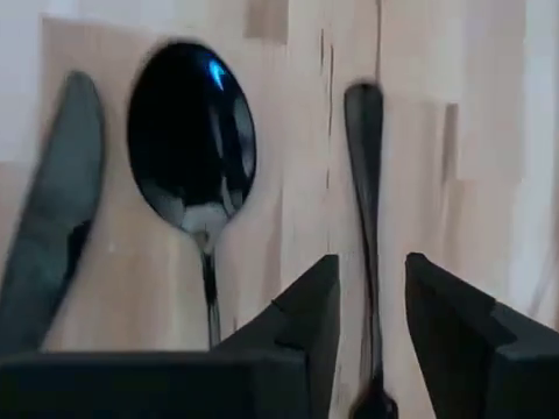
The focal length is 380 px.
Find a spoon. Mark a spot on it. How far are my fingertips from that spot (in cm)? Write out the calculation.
Where the fingertips would meet: pixel (369, 273), depth ≈ 10.9 cm
Spoon: pixel (189, 141), depth ≈ 13.2 cm
Forward = object depth - fingertip depth = 13.2 - 10.9 = 2.3 cm
Right of the fingertips ≈ -6.1 cm
Down from the fingertips ≈ -4.2 cm
Straight-line distance = √(forward² + right² + down²) = √(2.3² + (-6.1)² + (-4.2)²) = 7.8 cm
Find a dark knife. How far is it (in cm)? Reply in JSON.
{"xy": [46, 220], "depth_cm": 12.4}
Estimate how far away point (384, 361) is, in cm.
17.3
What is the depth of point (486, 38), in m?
0.189
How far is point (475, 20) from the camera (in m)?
0.187
